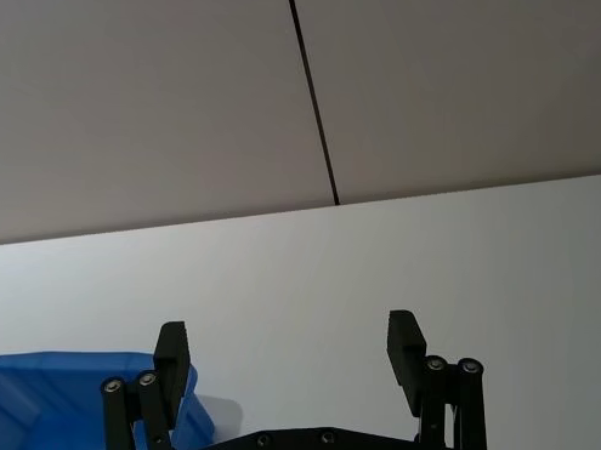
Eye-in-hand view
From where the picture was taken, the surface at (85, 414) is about 0.373 m away.
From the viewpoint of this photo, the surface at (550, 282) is 0.379 m away.
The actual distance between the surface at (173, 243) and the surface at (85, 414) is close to 0.195 m.
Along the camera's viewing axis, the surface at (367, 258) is 0.439 m out.
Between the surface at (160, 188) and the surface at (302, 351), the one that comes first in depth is the surface at (302, 351).
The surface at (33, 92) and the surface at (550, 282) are 0.491 m apart.
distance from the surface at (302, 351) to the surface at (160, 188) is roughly 0.248 m
